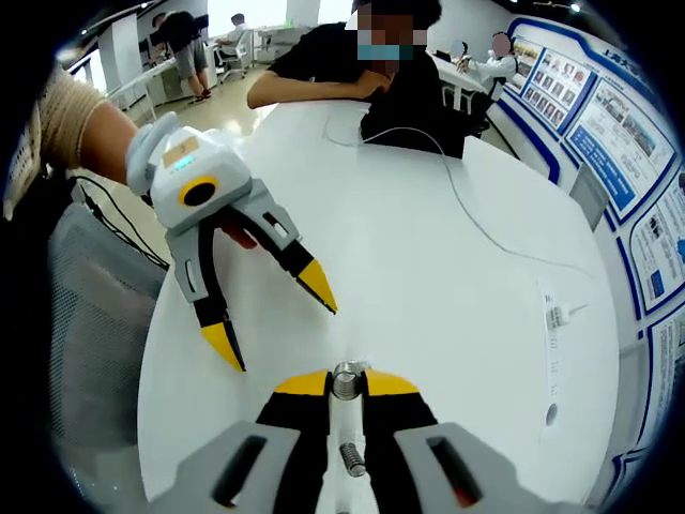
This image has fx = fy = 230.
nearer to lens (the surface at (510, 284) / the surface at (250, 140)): surface at (510, 284)
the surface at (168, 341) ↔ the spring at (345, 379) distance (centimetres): 21.4
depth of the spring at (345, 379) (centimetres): 11.0
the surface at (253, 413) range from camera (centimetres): 17.0
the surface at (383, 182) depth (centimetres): 33.2
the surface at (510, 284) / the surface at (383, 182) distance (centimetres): 25.5
